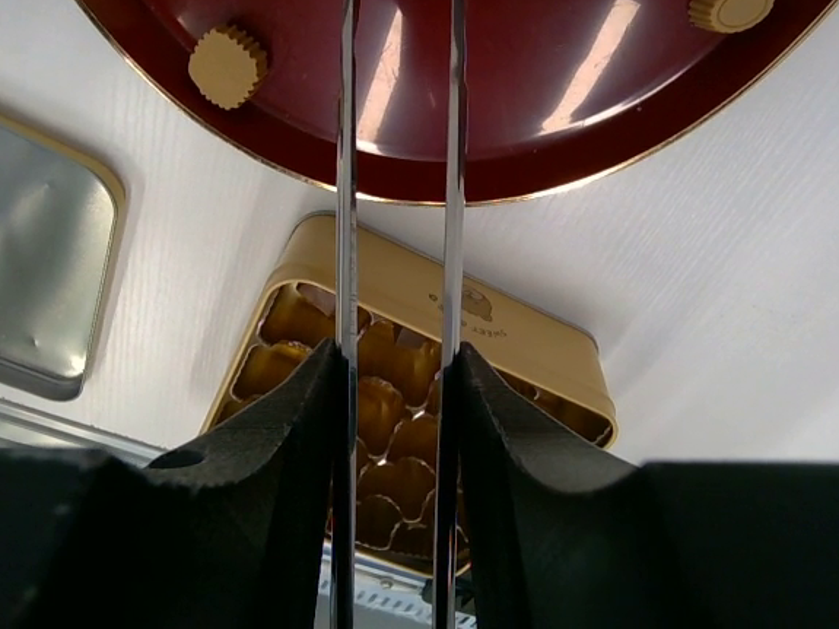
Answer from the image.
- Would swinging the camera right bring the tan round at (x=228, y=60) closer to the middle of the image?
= no
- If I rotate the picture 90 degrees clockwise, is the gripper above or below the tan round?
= below
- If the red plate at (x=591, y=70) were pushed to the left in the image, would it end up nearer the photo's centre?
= yes
